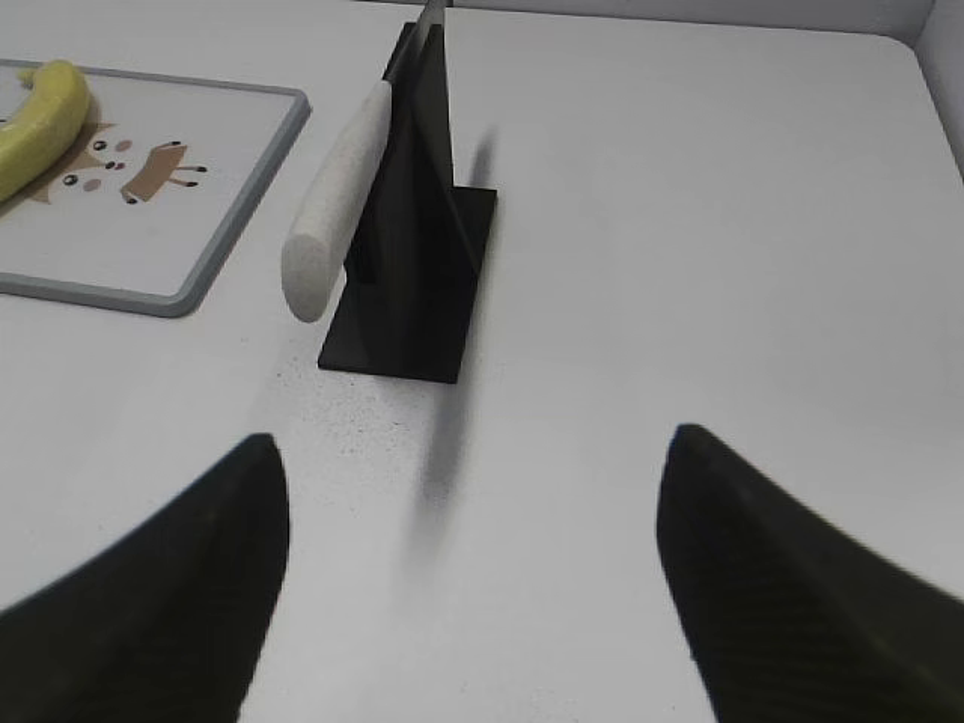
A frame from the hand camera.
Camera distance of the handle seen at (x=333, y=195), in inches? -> 11 in
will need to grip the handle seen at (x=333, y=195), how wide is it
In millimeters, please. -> 21 mm
